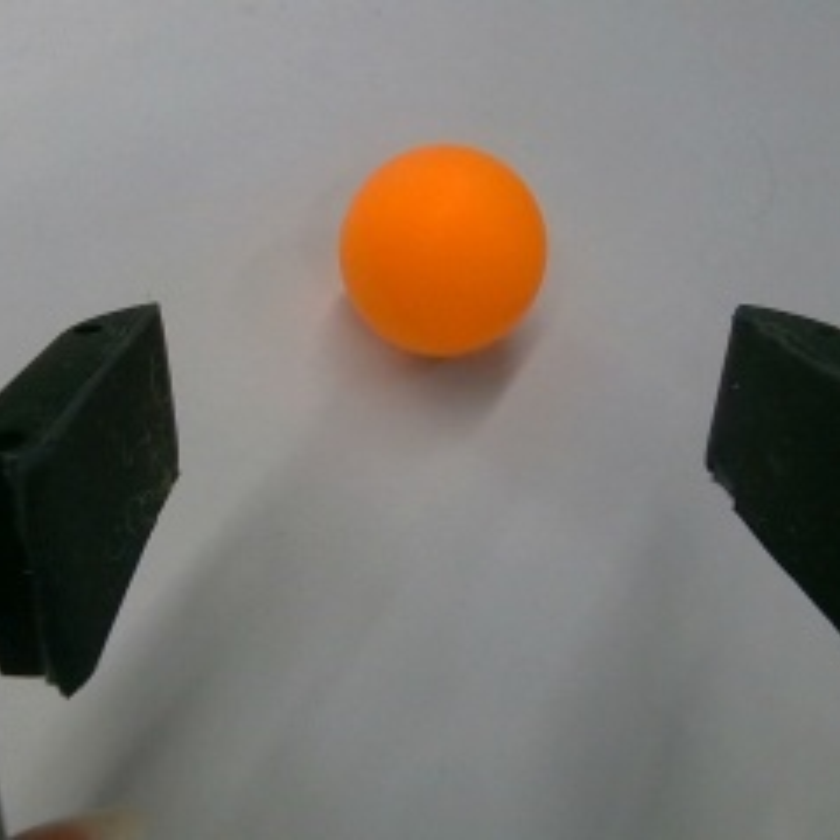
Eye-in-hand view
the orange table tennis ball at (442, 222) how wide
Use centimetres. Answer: Approximately 3.7 centimetres.
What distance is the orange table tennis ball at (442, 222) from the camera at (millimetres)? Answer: Approximately 131 millimetres.
